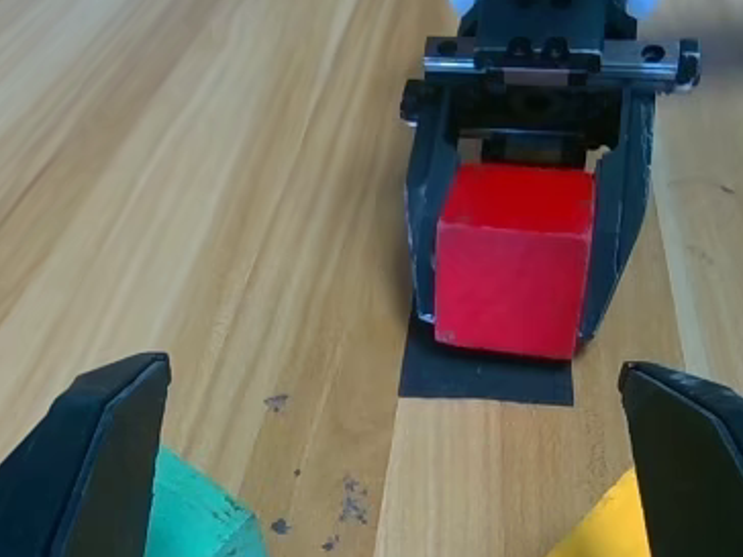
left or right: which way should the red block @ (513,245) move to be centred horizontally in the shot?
left

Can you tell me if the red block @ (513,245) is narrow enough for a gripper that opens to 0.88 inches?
no

